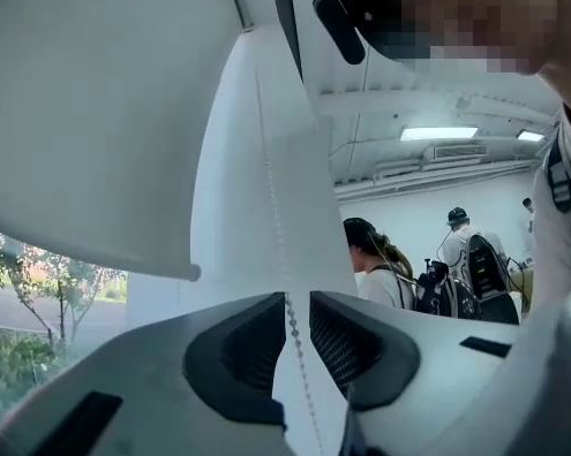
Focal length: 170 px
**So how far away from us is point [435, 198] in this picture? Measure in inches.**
Roughly 96.9 in.

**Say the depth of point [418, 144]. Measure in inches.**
Roughly 75.3 in.

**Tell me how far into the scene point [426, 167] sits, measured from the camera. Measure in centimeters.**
Roughly 214.5 cm.

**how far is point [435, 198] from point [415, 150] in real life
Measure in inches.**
Roughly 42.1 in.

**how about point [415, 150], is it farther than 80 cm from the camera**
Yes.

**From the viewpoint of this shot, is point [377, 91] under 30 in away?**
No.

